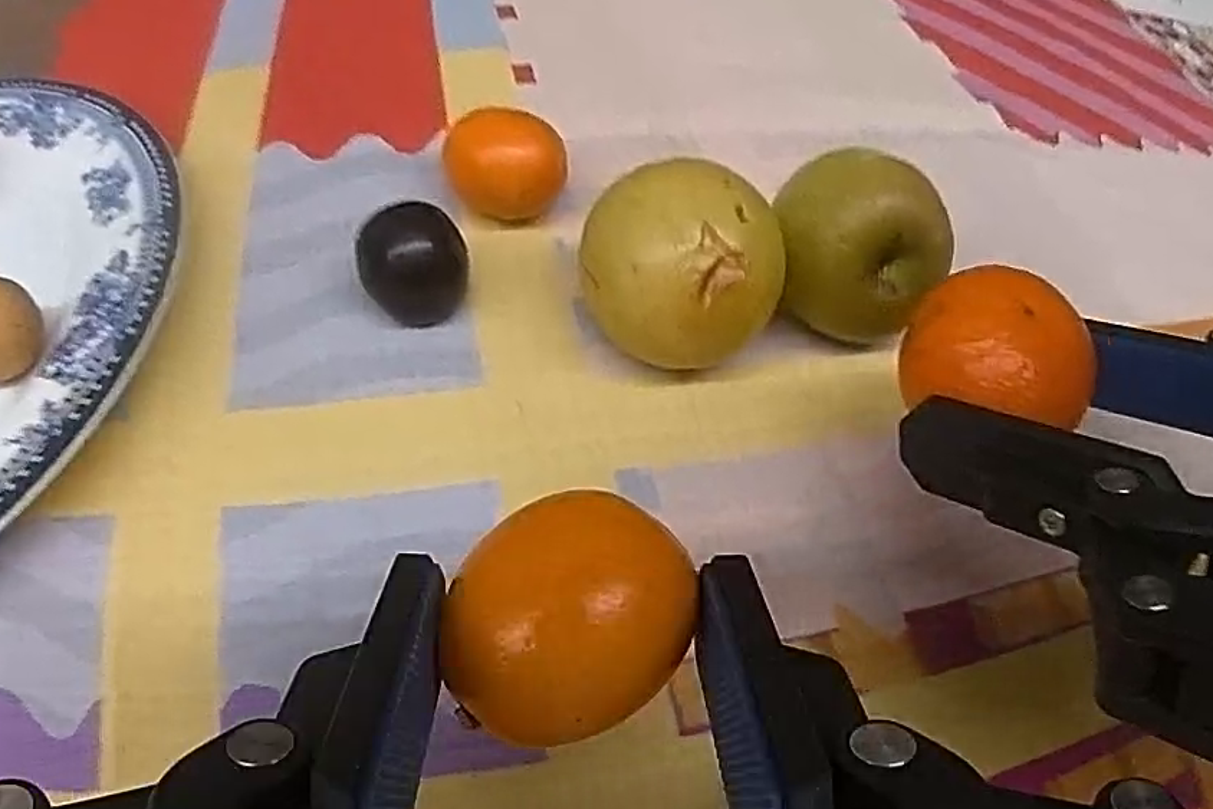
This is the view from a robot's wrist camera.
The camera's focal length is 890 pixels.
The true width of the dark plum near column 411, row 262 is 1.2 inches.
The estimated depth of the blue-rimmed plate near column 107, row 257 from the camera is 8.3 inches.
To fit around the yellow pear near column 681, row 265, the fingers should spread 1.8 inches.
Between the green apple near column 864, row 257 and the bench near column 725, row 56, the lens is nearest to the green apple.
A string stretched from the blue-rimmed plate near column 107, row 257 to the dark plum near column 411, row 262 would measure 3.4 inches.
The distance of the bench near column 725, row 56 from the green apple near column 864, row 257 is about 6.1 inches.
